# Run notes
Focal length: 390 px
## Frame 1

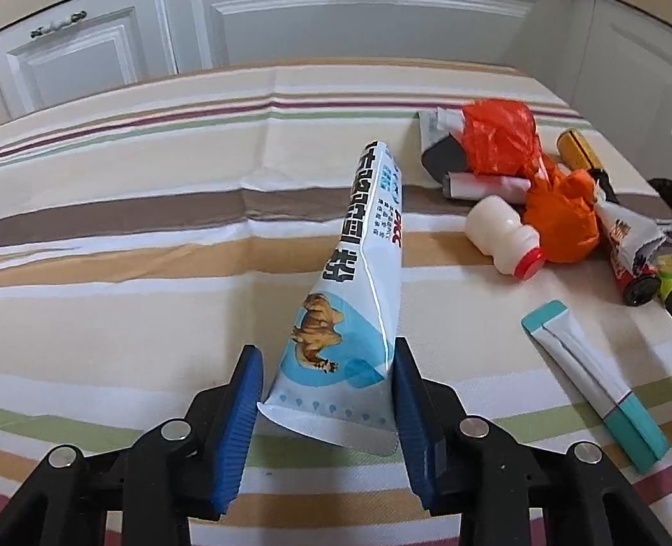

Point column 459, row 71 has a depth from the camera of 0.36 m.
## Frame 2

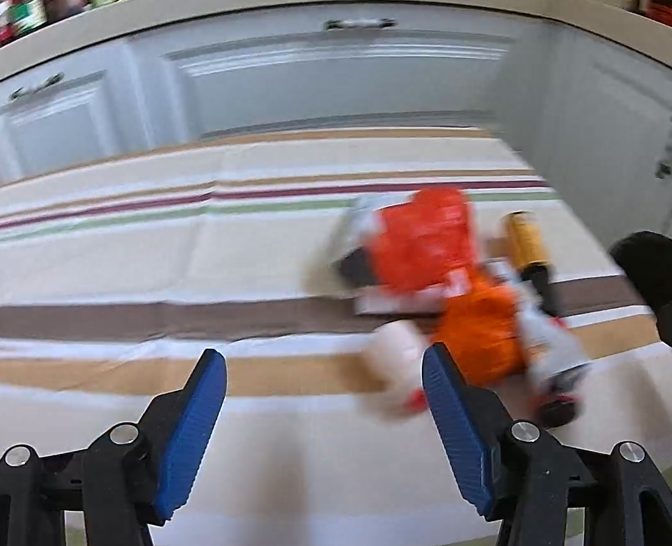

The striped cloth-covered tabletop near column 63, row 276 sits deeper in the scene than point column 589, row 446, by 0.10 m.
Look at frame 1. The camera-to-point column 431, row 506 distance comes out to 0.07 m.
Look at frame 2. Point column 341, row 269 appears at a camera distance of 0.22 m.
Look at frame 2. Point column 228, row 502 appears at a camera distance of 0.14 m.
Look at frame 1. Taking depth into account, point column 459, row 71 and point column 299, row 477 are 0.40 m apart.
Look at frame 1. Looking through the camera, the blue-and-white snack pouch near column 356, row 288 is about 0.11 m away.
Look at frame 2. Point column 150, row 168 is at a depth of 0.35 m.
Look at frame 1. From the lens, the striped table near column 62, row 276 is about 0.17 m away.
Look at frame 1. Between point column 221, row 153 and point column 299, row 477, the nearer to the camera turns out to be point column 299, row 477.
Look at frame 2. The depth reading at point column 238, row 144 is 0.38 m.
